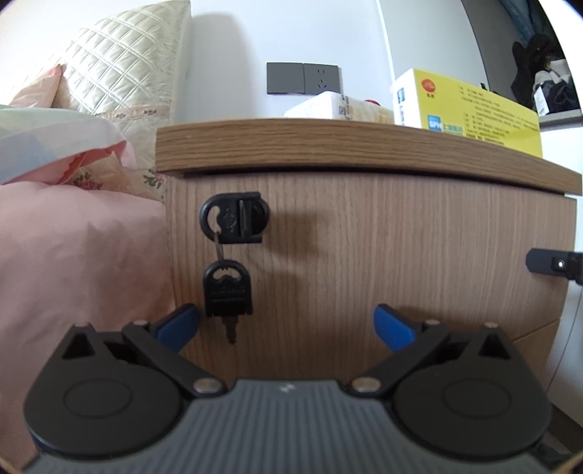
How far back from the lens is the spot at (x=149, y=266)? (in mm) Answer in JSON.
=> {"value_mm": 283}
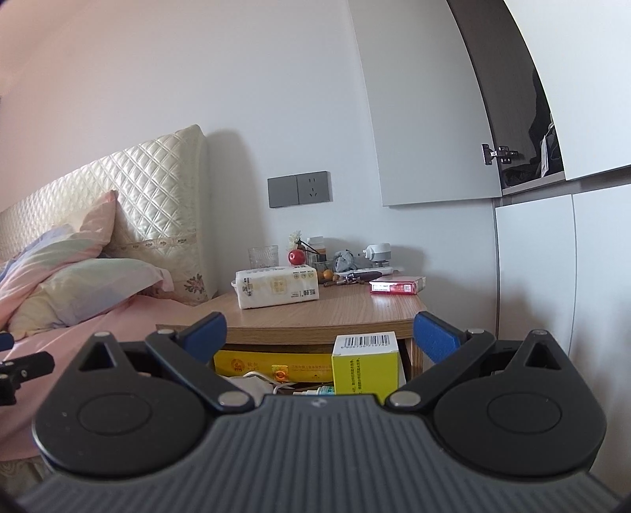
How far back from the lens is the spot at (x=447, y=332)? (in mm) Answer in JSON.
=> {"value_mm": 97}
